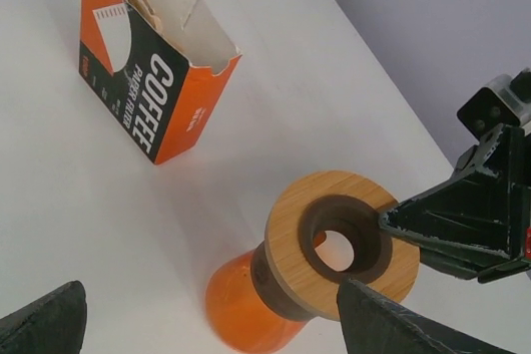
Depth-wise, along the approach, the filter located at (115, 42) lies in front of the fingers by 285 millimeters.
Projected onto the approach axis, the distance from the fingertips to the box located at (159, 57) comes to 242 millimeters.
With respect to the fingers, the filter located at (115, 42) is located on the left.
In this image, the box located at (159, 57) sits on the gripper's left.
